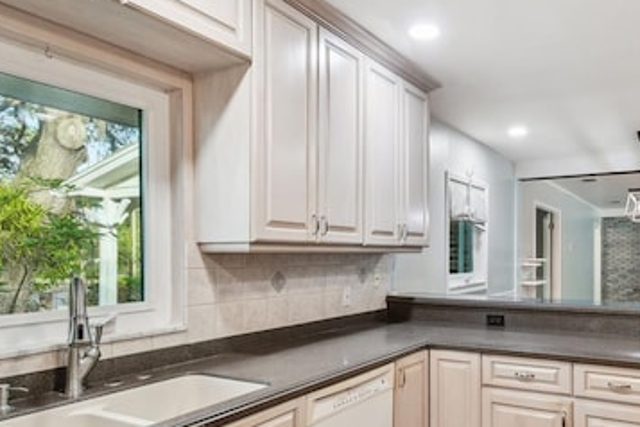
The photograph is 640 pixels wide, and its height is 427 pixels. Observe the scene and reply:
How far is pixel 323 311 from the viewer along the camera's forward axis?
2969 mm

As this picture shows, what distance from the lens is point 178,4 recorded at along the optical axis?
1898 millimetres

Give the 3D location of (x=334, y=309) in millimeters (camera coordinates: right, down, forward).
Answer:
(92, 540, 3047)

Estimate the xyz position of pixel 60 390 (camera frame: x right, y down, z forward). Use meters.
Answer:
(-0.82, 0.57, 1.86)

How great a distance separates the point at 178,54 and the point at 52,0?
0.47 m

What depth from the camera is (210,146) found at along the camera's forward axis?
2.30 metres

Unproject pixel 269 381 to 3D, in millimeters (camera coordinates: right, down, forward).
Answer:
(-166, 588, 1921)

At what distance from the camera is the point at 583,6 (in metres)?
2.26

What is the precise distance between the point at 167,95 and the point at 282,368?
120 centimetres

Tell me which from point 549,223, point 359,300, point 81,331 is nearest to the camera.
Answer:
point 81,331

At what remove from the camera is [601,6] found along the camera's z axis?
225cm

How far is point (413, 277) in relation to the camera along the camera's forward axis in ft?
12.4

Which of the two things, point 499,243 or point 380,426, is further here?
point 499,243

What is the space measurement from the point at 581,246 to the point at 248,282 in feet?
29.4

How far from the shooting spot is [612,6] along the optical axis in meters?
2.24

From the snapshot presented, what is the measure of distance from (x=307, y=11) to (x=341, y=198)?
834mm

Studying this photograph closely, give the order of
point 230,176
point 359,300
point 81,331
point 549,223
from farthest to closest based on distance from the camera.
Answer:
point 549,223 > point 359,300 > point 230,176 > point 81,331

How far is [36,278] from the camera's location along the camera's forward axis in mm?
1984

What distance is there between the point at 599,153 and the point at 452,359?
3.69 meters

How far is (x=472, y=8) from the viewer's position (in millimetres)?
2368

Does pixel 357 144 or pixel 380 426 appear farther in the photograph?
pixel 357 144

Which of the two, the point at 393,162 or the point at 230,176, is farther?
the point at 393,162

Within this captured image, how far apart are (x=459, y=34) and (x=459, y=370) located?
1.65 m
